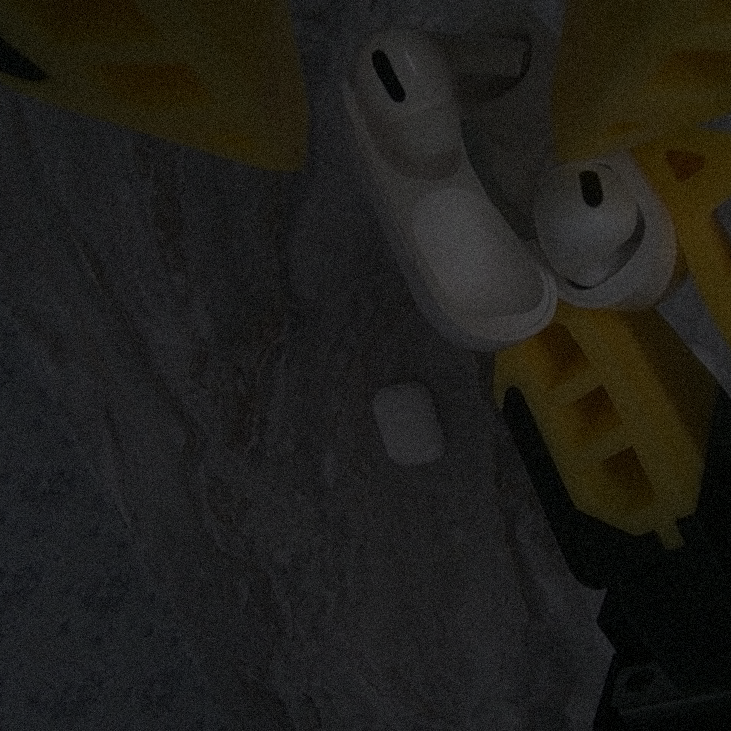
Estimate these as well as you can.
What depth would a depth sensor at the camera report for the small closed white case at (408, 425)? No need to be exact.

Around 414 millimetres.

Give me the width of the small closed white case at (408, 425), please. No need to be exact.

Probably around 44 millimetres.

